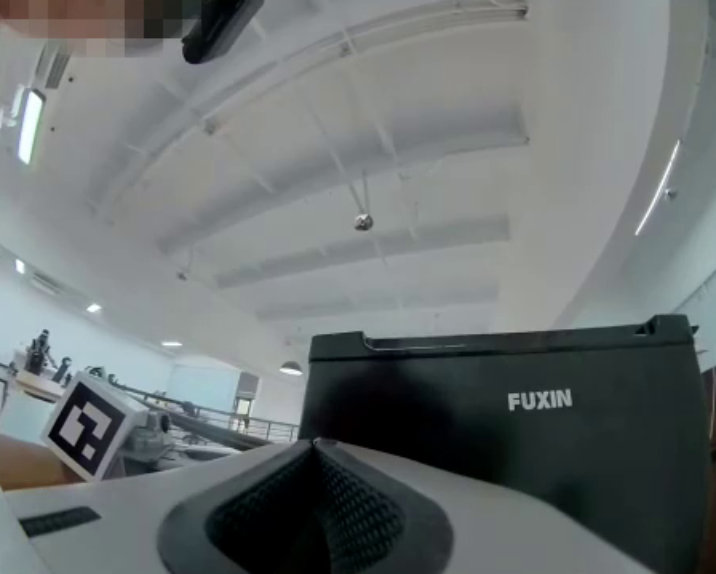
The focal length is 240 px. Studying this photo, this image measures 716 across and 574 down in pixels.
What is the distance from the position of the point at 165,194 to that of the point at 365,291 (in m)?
3.902

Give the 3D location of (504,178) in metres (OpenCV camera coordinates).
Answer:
(1.775, -1.319, 2.694)

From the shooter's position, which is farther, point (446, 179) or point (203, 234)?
point (203, 234)

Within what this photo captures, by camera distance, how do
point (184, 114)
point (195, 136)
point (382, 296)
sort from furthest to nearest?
point (382, 296), point (195, 136), point (184, 114)

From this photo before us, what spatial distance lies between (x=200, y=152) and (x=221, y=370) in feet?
21.249

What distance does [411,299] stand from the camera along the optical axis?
199.67 inches

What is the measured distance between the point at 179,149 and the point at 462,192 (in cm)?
347.7

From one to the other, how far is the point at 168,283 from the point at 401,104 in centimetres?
564.2

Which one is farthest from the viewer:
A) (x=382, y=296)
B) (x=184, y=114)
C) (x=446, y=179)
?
(x=382, y=296)

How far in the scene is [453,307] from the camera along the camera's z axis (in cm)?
496.5

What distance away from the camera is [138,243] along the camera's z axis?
11.746 ft

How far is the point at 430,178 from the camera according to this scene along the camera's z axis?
9.324 feet

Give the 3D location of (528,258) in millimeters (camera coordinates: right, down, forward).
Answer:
(2728, -505, 3603)

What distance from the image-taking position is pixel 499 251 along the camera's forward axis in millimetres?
3681

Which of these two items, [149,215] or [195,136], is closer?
[195,136]

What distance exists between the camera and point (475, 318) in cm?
528.6

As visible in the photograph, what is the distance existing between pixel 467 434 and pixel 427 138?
2872 mm

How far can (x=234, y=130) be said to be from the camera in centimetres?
223.2

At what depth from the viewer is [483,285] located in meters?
4.488

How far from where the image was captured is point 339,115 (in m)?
2.209

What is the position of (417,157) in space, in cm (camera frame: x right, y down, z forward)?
(65.1, -135.7, 244.3)

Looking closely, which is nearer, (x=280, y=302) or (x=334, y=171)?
(x=334, y=171)

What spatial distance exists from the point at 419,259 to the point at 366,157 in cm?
194.7
